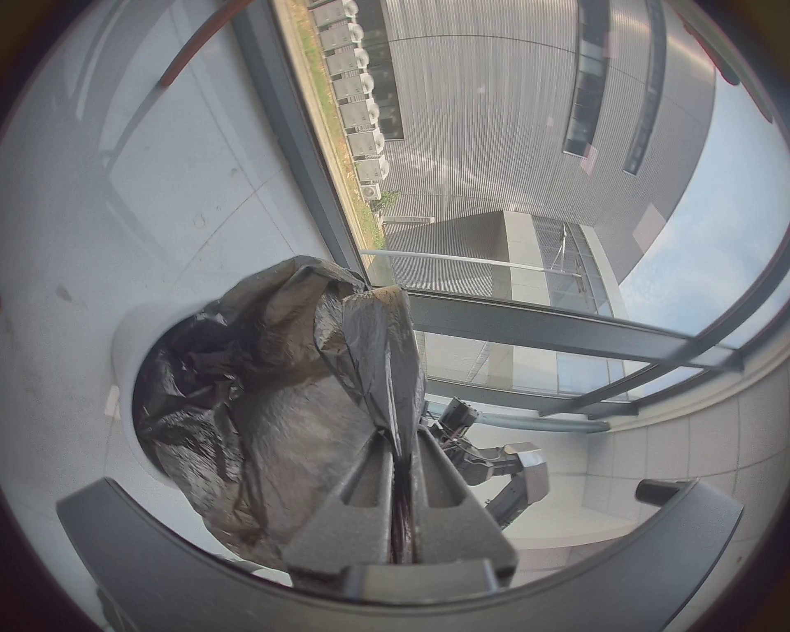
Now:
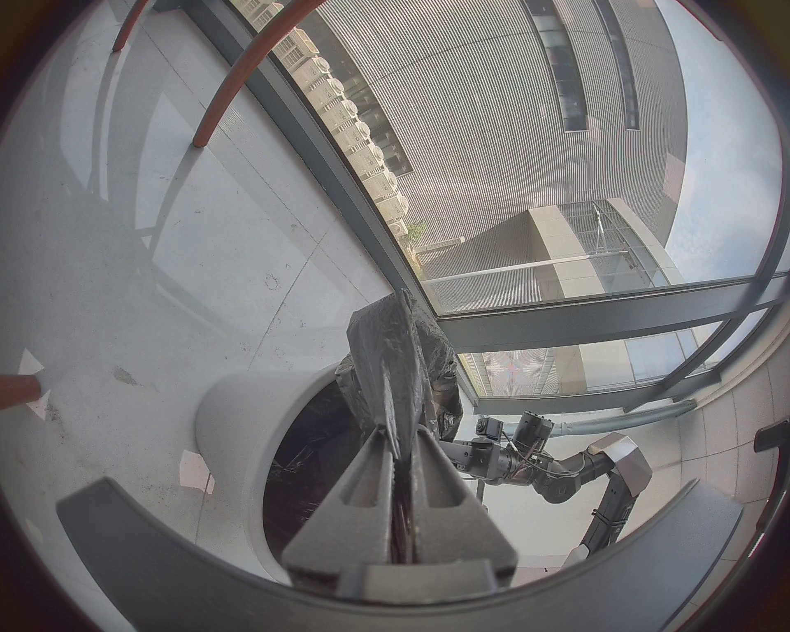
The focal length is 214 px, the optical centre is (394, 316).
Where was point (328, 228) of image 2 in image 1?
[269, 177]
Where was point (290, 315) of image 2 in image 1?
[211, 255]
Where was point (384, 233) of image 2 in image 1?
[330, 194]
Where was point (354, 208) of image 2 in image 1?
[301, 162]
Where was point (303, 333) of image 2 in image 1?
[221, 273]
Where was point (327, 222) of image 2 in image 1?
[270, 171]
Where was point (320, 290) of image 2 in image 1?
[246, 236]
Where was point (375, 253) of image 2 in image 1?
[315, 210]
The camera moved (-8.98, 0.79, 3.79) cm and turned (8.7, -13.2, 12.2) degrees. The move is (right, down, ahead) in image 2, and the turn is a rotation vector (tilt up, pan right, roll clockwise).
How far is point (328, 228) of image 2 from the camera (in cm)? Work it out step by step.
Same point in image 1: (269, 177)
Lens distortion: too large to triangulate
Depth by eye ~ 47.4 cm
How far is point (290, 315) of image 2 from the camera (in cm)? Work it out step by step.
Same point in image 1: (211, 255)
Lens distortion: too large to triangulate
Depth by eye ~ 37.0 cm
